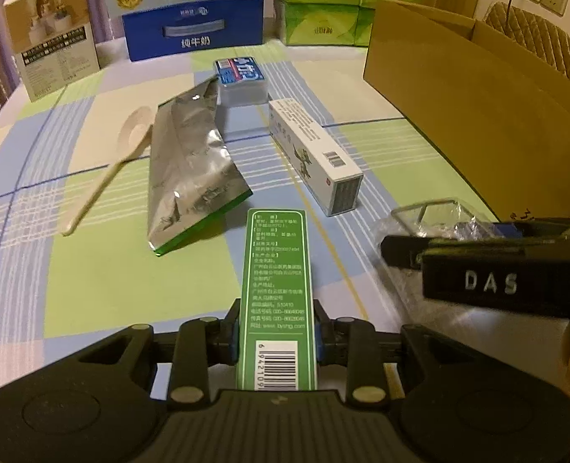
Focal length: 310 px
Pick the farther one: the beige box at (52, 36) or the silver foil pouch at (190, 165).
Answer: beige box
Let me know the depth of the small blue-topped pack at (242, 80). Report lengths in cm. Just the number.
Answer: 30.9
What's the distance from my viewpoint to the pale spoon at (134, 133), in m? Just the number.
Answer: 0.274
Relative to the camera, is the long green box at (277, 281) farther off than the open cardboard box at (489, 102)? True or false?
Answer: False.
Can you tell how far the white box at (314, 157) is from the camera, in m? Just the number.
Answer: 0.225
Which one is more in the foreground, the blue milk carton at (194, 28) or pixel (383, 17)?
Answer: pixel (383, 17)
